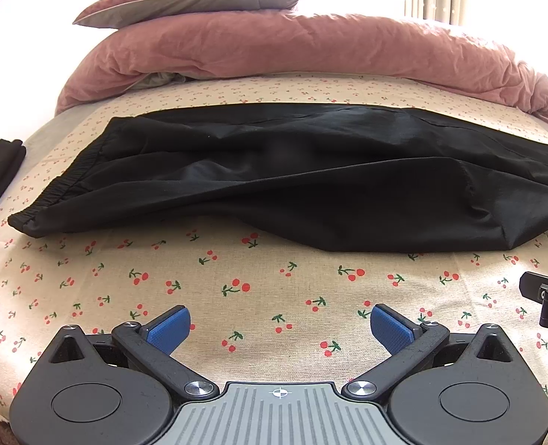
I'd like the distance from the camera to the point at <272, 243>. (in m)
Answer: Approximately 0.205 m.
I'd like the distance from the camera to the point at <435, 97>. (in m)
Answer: Approximately 0.528 m.
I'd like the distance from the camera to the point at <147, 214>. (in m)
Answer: Approximately 0.206 m.
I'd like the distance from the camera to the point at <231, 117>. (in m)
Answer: Approximately 0.380 m.
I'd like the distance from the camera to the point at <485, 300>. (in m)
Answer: Approximately 0.155 m.
